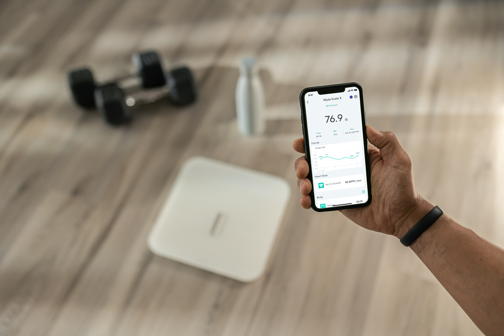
Operator: depth of the white water bottle
Tell me briefly.
Robot: Somewhere near 1.3 meters.
Operator: If you measured straight from point (395, 227) to the white water bottle @ (249, 99) with a ruler, what would you get? Tell me briefly.
Robot: About 0.5 meters apart.
Operator: Give the depth of point (481, 69) relative to the camera. Tell me briefly.
Robot: 1.6 meters.
Operator: Estimate the distance between the camera and the white bathroom scale. Tell me briefly.
Robot: Looks like 1.3 meters.
Operator: In this picture, how far from the camera is point (283, 175)? Tell me briefly.
Robot: Point (283, 175) sits about 1.4 meters away.
Operator: Camera-wise, point (52, 191) or point (395, 227), which is closer? Tell me briefly.
Robot: Point (395, 227) is in front.
Operator: What's the as-the-crow-flies distance from the white bathroom scale @ (220, 218) to point (481, 69)? Tell me briefly.
Robot: roughly 0.9 meters
